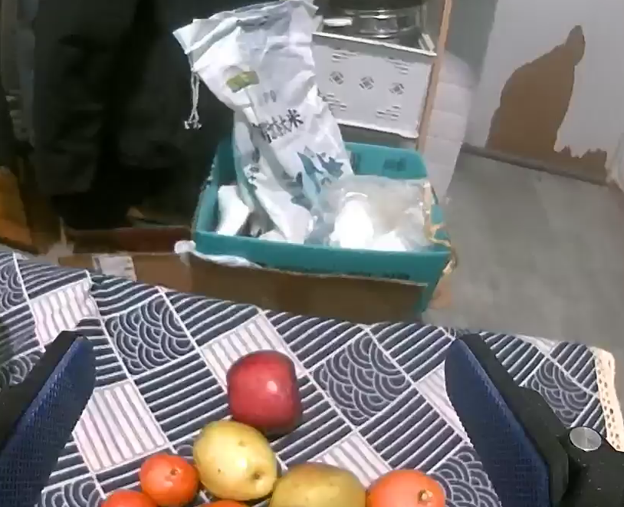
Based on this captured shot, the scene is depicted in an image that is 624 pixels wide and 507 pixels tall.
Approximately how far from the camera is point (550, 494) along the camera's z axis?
0.227 feet

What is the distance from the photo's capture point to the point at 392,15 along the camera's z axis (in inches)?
32.00

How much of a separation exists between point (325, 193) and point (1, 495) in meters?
0.617

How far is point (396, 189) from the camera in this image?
61.7 centimetres

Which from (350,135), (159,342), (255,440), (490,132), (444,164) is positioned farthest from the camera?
(490,132)

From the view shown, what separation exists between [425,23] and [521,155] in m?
1.030

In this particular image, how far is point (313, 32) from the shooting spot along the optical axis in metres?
0.662

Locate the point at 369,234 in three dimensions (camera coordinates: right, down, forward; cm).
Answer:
(8.0, -2.6, 65.5)

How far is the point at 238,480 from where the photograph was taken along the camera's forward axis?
1.006 ft

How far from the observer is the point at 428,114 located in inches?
31.70

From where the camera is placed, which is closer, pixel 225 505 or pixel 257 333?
pixel 225 505

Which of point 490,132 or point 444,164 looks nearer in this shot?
point 444,164

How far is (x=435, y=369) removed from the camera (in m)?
0.450

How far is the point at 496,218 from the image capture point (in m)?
1.395

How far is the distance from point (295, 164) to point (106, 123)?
0.321 m

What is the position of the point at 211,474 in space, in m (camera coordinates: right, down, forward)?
(-0.069, 0.161, 0.311)

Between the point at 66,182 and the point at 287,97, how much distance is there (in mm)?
375

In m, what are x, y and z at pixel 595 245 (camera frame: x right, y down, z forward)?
(0.930, -0.008, 1.351)

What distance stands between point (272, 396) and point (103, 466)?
0.506ft

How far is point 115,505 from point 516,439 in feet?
0.996

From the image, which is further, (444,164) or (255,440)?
(444,164)

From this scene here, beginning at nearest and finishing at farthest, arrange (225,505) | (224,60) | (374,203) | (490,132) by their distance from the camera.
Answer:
(225,505), (224,60), (374,203), (490,132)

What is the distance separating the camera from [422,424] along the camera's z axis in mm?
413
